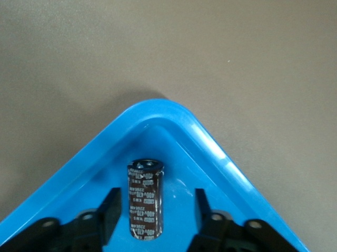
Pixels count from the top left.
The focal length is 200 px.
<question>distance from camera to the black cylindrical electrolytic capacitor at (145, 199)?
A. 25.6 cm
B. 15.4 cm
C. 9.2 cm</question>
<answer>B</answer>
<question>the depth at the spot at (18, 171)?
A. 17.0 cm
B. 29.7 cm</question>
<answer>A</answer>
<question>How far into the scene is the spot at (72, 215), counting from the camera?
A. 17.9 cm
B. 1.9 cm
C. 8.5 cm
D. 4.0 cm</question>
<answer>A</answer>
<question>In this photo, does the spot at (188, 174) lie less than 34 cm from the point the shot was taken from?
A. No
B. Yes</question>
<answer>B</answer>
